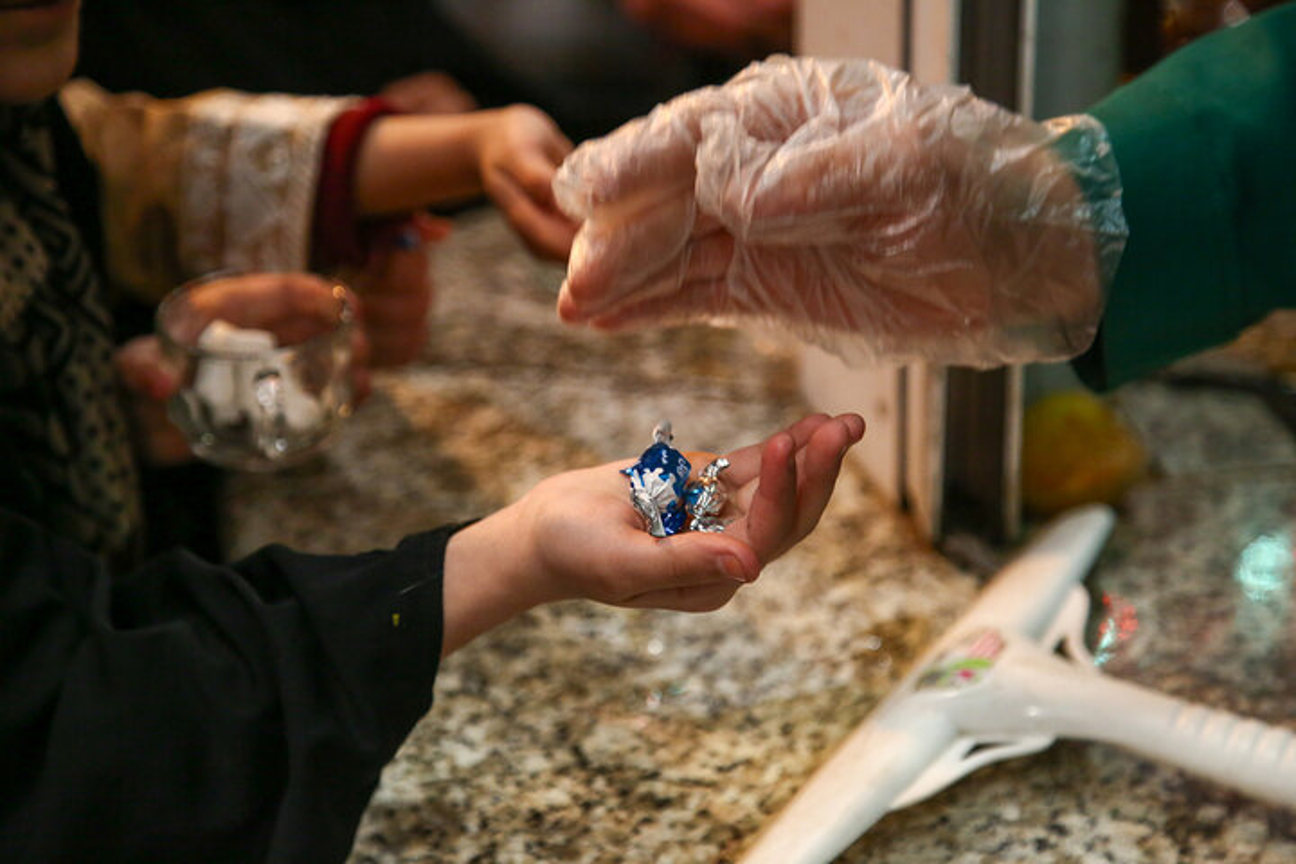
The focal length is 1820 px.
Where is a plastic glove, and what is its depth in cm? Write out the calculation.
Position in the image: (846, 215)
Edges: (555, 193), (1122, 231)
Apparent size = √((1122 − 555)² + (231 − 193)²) = 568 px
True size ≈ 21.4 cm
Depth = focal length × true size / apparent size = 1820 × 21.4 / 568 = 68.6 cm
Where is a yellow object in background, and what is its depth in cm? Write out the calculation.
Position in the image: (1077, 452)
Edges: (1023, 461), (1142, 443)
Apparent size = √((1142 − 1023)² + (461 − 443)²) = 120 px
True size ≈ 5.7 cm
Depth = focal length × true size / apparent size = 1820 × 5.7 / 120 = 86.5 cm
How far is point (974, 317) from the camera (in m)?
0.71
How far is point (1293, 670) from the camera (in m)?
0.75
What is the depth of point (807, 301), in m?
0.71
